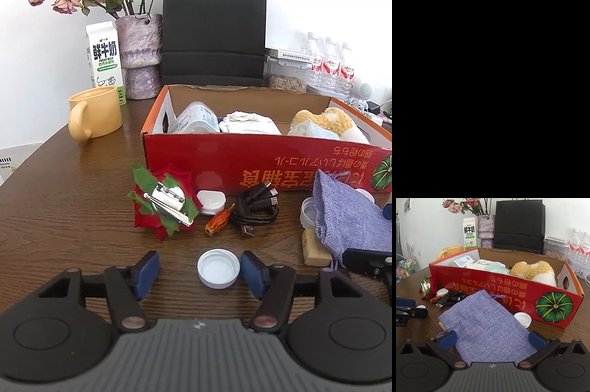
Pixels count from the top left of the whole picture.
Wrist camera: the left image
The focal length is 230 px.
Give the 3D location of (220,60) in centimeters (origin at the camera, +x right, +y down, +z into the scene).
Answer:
(5.9, -33.4, 47.9)

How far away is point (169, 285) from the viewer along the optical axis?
0.496 feet

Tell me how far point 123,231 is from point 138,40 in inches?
19.17

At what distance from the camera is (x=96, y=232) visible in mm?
191

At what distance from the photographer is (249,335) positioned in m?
0.052

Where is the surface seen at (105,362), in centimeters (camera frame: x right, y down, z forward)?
(-2.2, 3.9, 3.9)

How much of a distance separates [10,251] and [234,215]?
0.228m

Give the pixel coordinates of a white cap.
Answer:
(218, 268)

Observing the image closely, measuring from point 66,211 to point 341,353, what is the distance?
0.250 m

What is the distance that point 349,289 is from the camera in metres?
0.071

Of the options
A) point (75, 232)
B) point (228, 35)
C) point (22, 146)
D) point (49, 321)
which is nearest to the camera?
point (49, 321)

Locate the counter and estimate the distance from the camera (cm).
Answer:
[51, 211], 21.4 cm

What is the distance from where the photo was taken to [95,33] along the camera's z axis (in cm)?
39.1

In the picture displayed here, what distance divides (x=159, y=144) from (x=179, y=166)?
0.028 meters

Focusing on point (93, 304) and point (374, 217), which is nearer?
point (93, 304)

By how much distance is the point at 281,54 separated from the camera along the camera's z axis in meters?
0.412

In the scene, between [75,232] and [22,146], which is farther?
[22,146]

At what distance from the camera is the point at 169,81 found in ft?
1.712

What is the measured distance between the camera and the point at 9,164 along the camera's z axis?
0.828 metres
